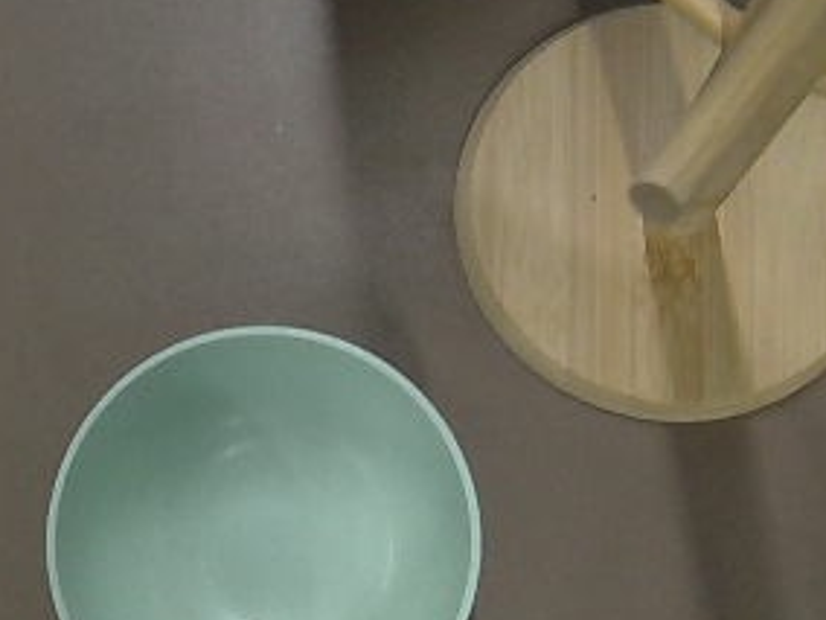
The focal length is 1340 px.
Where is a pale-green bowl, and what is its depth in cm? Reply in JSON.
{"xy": [263, 522], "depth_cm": 46.2}
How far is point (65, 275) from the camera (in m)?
0.493
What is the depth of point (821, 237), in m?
0.456
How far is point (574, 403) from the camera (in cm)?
46.5
